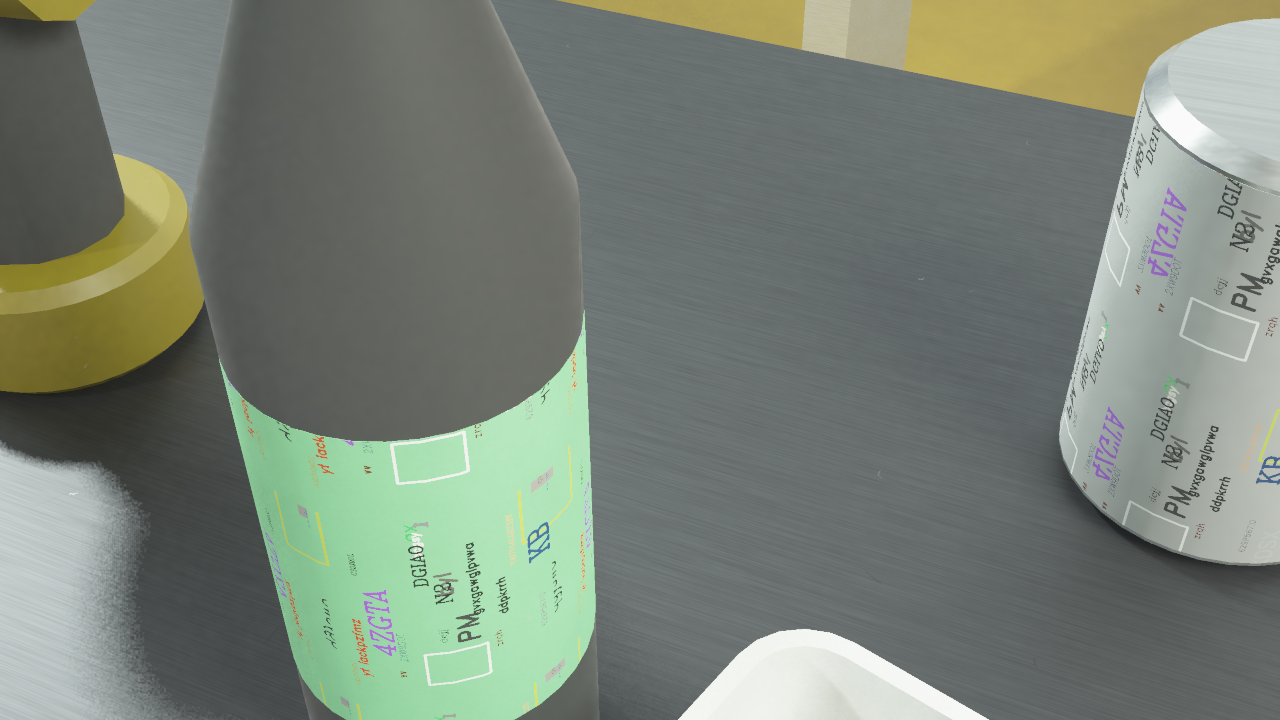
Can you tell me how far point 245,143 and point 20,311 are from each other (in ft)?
0.68

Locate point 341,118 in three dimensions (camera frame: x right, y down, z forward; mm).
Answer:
(-40, -32, 194)

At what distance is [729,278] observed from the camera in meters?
0.44

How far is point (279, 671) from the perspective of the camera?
329mm

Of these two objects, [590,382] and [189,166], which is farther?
[189,166]

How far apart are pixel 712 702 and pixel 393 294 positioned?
102 mm

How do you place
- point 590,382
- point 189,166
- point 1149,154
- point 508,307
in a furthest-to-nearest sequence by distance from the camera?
1. point 189,166
2. point 590,382
3. point 1149,154
4. point 508,307

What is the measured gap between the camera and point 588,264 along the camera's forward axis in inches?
17.55

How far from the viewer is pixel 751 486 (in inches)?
14.69

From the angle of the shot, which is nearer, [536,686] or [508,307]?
[508,307]

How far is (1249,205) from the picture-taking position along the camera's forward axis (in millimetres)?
290

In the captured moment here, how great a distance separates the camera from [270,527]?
0.814 feet

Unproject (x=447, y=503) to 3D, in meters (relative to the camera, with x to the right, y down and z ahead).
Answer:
(-0.030, 0.023, 0.230)

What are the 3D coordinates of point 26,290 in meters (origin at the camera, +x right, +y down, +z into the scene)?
(-0.159, -0.018, 0.380)

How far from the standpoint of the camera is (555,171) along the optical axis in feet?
0.72

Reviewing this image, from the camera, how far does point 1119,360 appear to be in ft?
1.10

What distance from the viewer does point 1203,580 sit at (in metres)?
0.35

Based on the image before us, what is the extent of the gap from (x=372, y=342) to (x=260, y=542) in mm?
169

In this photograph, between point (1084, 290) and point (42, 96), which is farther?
point (1084, 290)

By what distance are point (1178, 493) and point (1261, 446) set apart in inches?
0.94

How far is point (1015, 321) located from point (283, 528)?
25.0 centimetres

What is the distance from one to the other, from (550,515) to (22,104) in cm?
20.0

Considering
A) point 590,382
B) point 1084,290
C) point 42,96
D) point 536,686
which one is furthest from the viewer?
point 1084,290
